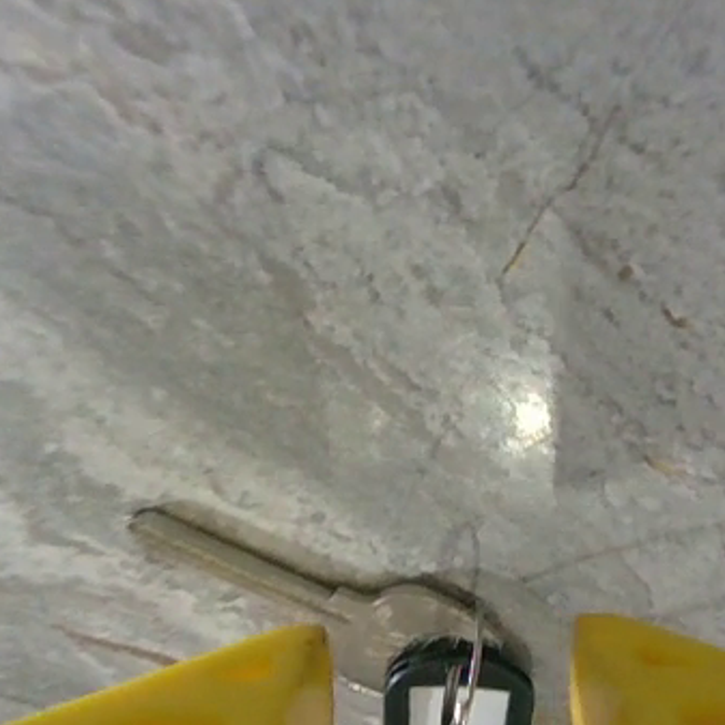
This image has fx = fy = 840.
### Work out how far the gripper fingertips are from the key at column 276, row 571. A rough figure will do. Don't use digits.
Three centimetres

